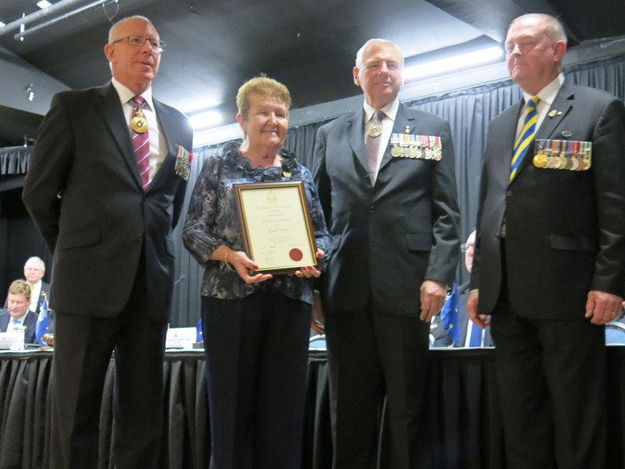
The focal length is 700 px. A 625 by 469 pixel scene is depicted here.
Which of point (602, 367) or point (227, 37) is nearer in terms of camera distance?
point (602, 367)

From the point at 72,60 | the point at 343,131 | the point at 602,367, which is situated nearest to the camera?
the point at 602,367

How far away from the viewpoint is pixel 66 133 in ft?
7.05

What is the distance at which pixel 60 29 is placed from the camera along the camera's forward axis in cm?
691

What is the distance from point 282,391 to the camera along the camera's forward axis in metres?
2.16

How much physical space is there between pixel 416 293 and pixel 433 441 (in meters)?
0.55

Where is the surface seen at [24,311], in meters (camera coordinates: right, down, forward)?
(-2.51, 0.68, 6.20)

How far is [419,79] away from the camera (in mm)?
6984

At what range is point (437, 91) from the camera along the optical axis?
6.84m

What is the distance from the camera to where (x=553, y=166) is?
2004mm

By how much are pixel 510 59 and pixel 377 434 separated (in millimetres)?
1255

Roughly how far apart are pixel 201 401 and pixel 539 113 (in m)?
1.71

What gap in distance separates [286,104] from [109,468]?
1847 millimetres

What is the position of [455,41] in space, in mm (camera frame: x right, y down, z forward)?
(1308, -1762, 6386)

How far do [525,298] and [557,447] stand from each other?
16.4 inches

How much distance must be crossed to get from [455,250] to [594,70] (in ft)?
14.2

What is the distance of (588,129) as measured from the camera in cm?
200

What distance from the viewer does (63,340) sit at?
2.10 metres

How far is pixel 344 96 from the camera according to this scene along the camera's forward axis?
7.60 m

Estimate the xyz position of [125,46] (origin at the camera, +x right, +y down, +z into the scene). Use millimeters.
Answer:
(-593, -598, 2248)

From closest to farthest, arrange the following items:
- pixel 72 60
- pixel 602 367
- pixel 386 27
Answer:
pixel 602 367, pixel 386 27, pixel 72 60

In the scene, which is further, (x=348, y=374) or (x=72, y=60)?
(x=72, y=60)

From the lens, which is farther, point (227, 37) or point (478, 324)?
point (227, 37)
